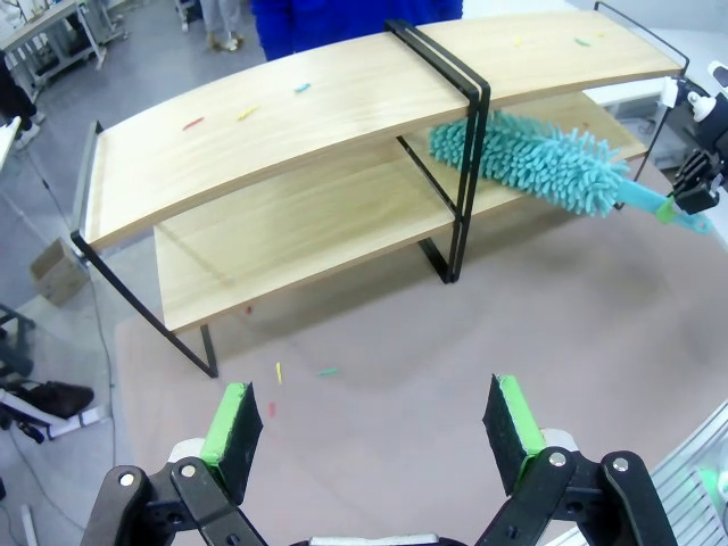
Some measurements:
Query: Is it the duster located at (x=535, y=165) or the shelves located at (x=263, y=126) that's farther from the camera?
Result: The duster is the farther one.
